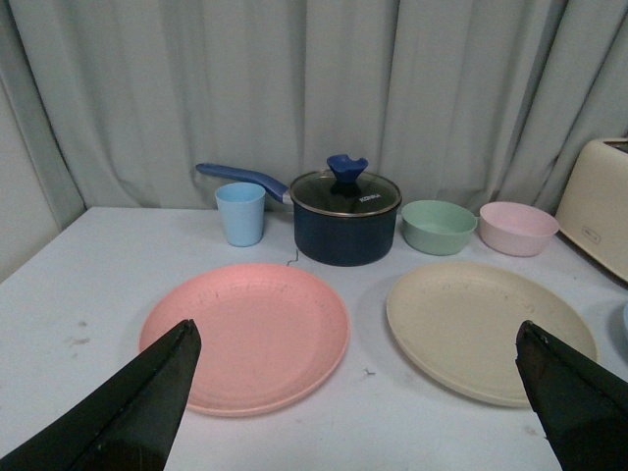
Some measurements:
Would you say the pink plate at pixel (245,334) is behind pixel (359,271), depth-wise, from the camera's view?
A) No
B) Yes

A

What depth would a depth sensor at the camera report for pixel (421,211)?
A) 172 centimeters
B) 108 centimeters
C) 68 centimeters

C

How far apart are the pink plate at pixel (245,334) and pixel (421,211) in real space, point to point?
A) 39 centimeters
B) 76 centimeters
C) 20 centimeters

A

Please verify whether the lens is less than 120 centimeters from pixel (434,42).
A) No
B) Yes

B

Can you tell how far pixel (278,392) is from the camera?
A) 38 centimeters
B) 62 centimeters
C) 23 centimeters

A

